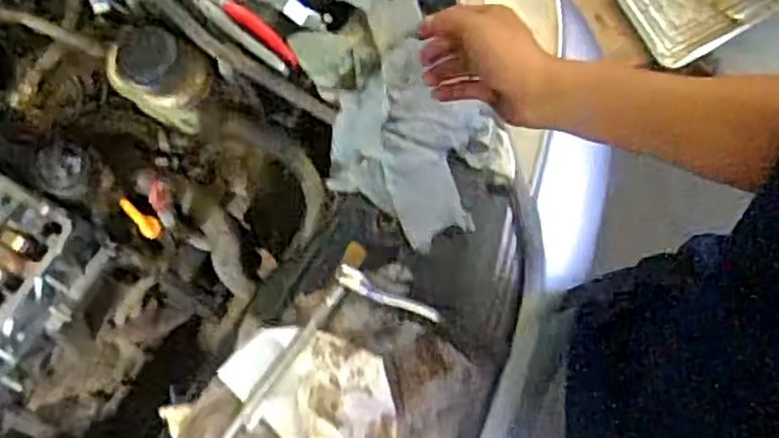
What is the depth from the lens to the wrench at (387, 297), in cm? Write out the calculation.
Edge pixels: (337, 272), (438, 323)
Actual size across the view ≈ 11.7 cm
Size in pixels = sqrt((438 - 337)^2 + (323 - 272)^2) = 113 px
Focal length ≈ 740 px
Distance from the camera = focal length * actual size / size in pixels = 740 * 11.7 / 113 = 76.6 cm
